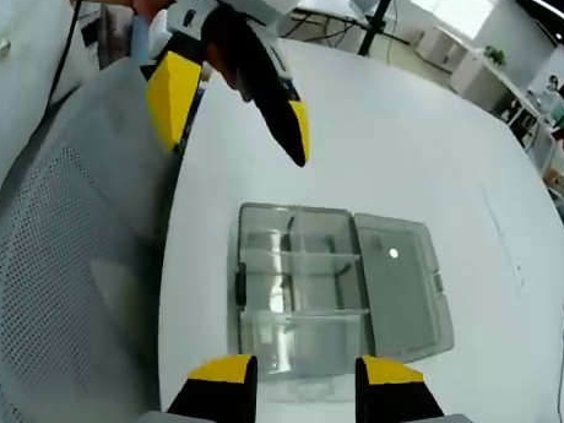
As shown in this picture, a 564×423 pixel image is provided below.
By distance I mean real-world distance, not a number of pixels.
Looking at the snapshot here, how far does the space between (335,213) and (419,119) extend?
1.418ft

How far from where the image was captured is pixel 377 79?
0.594 m

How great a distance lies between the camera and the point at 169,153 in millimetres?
315

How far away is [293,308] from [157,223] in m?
0.187

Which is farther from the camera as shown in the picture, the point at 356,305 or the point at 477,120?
the point at 477,120

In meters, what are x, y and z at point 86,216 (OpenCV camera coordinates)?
(-0.178, -0.002, 0.187)

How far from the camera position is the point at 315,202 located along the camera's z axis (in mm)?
323

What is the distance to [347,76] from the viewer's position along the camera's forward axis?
0.554 metres

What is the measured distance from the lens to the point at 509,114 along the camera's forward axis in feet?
8.466

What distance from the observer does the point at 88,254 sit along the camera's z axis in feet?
0.604

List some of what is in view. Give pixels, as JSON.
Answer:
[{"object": "box", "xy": [293, 248]}, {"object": "grey mesh chair", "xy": [61, 274]}]

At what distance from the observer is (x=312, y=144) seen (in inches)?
15.08

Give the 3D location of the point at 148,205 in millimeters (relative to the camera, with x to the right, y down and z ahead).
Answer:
(-156, -11, 276)

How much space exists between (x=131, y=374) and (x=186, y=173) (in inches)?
9.39

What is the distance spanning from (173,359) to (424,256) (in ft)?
0.985

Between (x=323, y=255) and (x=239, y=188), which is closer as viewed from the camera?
(x=323, y=255)

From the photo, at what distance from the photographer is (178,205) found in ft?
0.938

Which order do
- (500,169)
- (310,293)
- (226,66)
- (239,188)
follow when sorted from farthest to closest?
1. (500,169)
2. (239,188)
3. (310,293)
4. (226,66)
